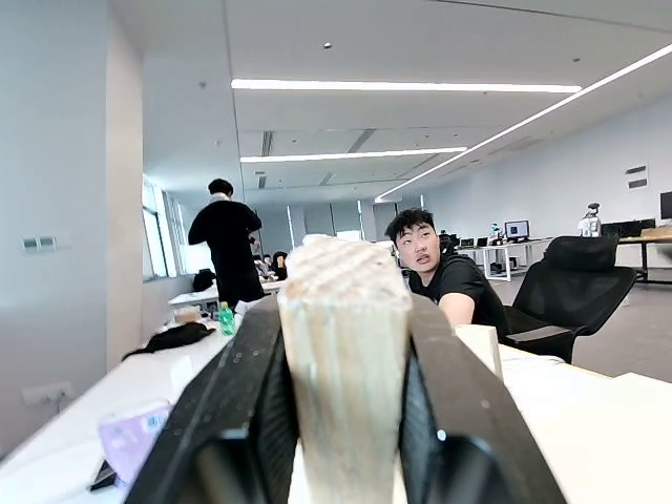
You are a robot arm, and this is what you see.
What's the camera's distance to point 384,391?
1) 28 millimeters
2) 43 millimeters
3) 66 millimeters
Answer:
3
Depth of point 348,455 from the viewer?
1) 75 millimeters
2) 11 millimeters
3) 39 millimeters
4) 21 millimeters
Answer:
1
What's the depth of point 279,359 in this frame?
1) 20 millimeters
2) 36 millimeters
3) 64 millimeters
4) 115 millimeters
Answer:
3
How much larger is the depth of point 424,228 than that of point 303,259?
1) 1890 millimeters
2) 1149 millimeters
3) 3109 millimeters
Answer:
2
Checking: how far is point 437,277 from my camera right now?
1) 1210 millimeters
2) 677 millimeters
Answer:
1
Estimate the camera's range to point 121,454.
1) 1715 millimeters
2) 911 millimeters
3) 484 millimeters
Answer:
3
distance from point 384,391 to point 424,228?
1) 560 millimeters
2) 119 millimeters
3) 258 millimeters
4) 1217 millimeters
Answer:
4
